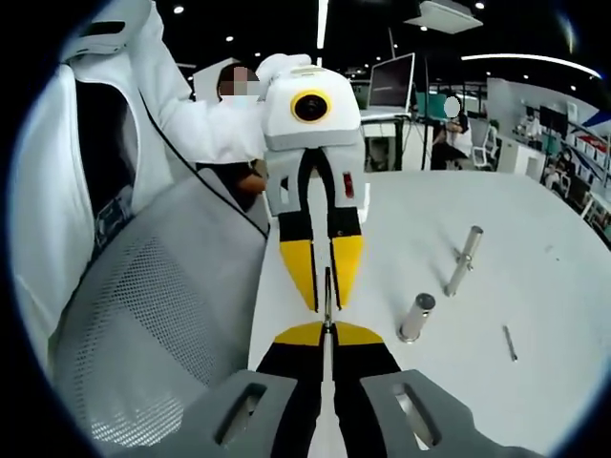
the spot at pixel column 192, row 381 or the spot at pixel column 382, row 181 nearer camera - the spot at pixel column 192, row 381
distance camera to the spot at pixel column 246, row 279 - 0.29 metres
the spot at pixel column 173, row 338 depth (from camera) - 0.14 metres
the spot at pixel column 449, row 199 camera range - 0.41 metres
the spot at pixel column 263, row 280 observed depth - 0.28 metres
